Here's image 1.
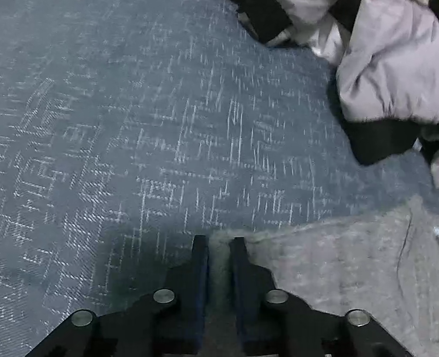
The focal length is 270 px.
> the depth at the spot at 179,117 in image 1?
16.7cm
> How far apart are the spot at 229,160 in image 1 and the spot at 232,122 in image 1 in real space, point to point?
3.1cm
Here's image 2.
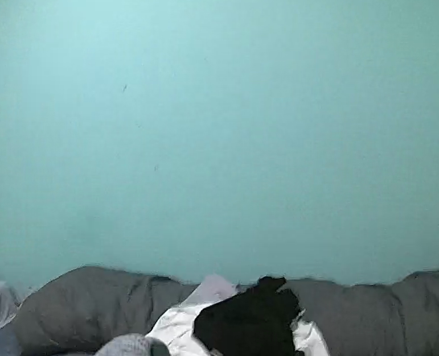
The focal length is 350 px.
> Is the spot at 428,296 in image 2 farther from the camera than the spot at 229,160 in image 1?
yes
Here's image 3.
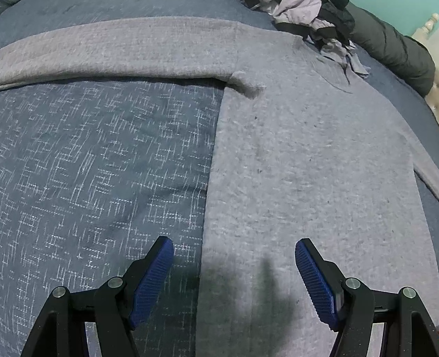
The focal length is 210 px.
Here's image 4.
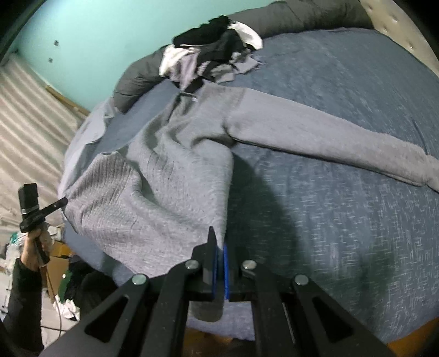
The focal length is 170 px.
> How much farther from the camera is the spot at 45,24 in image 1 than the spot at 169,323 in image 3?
5.7cm
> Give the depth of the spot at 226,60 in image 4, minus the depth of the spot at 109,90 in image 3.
29.1cm
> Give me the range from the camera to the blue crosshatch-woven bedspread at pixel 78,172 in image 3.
15.5cm
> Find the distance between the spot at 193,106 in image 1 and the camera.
17.5cm
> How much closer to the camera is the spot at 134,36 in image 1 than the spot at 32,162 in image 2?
116.0cm
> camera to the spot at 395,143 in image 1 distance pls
19.9cm
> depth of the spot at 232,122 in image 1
17.6cm
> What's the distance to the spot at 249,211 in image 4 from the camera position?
27.3cm
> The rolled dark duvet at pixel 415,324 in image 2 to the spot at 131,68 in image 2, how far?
124.2cm
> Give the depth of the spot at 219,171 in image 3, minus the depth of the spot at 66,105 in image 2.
-110.9cm
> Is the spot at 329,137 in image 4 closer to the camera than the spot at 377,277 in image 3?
no
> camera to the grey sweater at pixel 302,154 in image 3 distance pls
23.6cm
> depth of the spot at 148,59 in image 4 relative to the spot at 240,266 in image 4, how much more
70.3cm
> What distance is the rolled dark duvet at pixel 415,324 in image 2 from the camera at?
80.7cm
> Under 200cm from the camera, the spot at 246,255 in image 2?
yes
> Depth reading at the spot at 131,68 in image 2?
124.1cm
